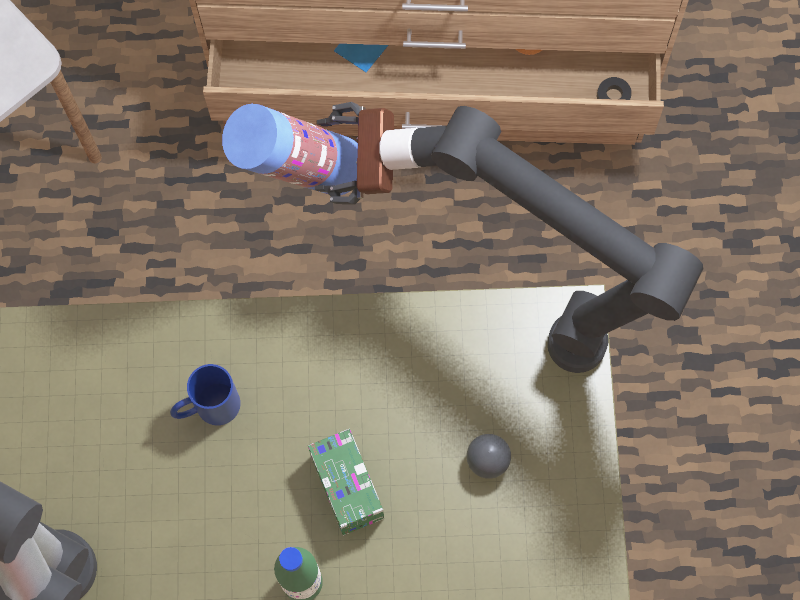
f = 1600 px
The camera depth at the ball @ (x=488, y=456) is 2.3 m.
From the lens, point (x=603, y=347) is about 2.4 m away.
Depth-wise, point (x=273, y=59) exceeds the mug @ (x=210, y=396) by 0.8 m.
Of the bottle @ (x=288, y=148) and point (x=705, y=247), the one farther from the camera is point (x=705, y=247).
The range from the camera to the box @ (x=346, y=482) is 2.3 m.
Comparing point (x=216, y=123) with point (x=245, y=133), the object at greater depth is point (x=216, y=123).
Of point (x=728, y=446) and point (x=231, y=401), the more distant from the viewpoint is point (x=728, y=446).
